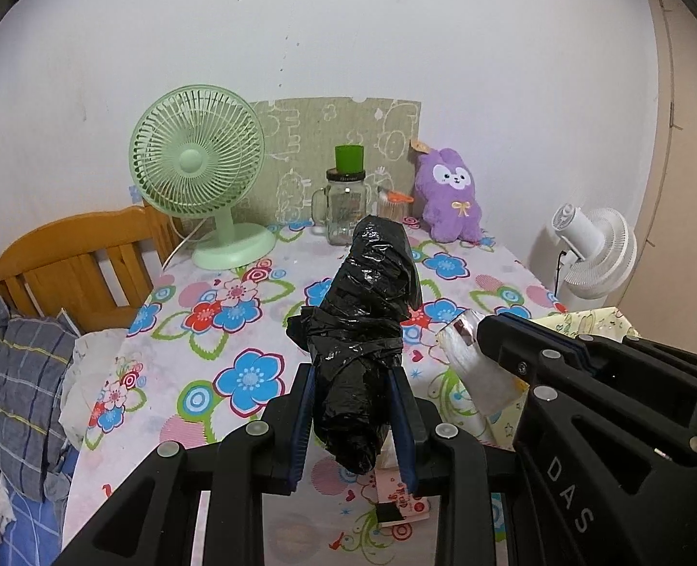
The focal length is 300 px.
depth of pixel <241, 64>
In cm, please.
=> Approximately 45.5 centimetres
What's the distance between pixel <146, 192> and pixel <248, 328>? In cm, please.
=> Approximately 27.7 centimetres
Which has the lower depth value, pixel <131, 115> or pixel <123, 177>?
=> Pixel <131, 115>
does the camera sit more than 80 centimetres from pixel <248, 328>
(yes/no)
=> No
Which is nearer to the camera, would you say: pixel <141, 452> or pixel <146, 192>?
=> Pixel <141, 452>
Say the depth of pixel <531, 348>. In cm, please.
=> Approximately 9.5 centimetres
